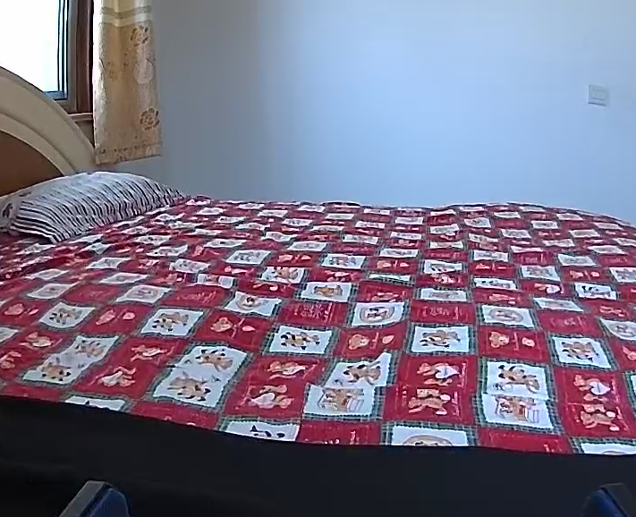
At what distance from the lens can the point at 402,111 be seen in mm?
2455

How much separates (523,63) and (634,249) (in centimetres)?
141.6

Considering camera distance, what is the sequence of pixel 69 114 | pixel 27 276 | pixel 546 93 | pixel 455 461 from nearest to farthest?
pixel 455 461 < pixel 27 276 < pixel 69 114 < pixel 546 93

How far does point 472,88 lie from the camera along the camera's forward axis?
2363 mm

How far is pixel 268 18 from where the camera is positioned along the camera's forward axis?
2.44 metres

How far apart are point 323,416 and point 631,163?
92.78 inches

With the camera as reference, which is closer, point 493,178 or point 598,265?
point 598,265

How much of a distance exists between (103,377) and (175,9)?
2368 mm

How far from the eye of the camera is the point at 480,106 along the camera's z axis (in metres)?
2.38

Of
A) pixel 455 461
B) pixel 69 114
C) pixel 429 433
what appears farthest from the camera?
pixel 69 114

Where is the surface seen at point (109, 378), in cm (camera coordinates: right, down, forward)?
(-25.5, 14.0, 62.2)

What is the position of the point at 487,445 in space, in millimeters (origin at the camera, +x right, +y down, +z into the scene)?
(164, 179, 490)

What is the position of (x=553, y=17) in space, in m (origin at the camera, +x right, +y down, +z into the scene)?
(1.046, -1.139, 2.190)

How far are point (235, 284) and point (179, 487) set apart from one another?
20.56 inches

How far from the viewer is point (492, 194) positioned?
246.8cm

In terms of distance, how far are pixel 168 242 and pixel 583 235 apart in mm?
1042

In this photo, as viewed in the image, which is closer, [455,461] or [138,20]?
[455,461]

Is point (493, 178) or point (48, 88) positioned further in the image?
point (493, 178)

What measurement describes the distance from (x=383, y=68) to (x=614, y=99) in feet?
3.58

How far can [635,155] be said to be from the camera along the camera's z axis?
2.27 metres

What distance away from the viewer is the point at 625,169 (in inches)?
90.43

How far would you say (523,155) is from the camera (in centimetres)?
239.4

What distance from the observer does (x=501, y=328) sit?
738 mm
